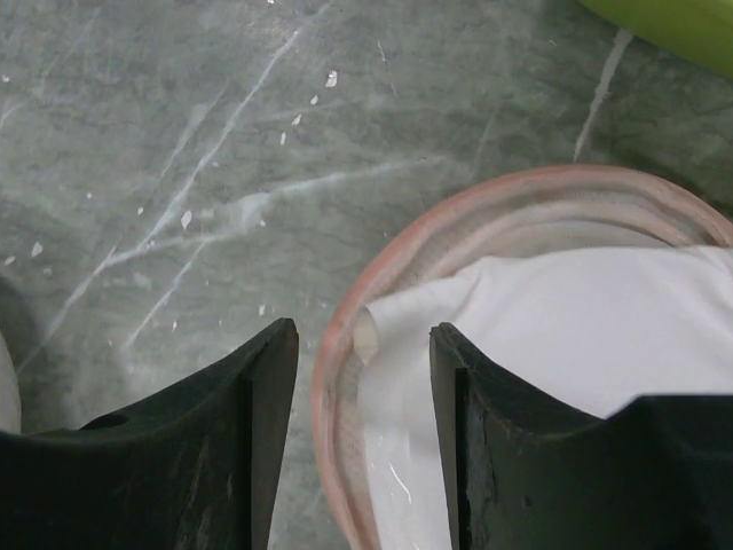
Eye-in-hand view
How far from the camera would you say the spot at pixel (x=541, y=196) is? about 16.6 centimeters
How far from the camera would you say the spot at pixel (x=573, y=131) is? about 19.2 centimeters
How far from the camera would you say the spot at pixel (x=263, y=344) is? about 12.0 centimeters
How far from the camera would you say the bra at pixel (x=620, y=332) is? about 16.0 centimeters
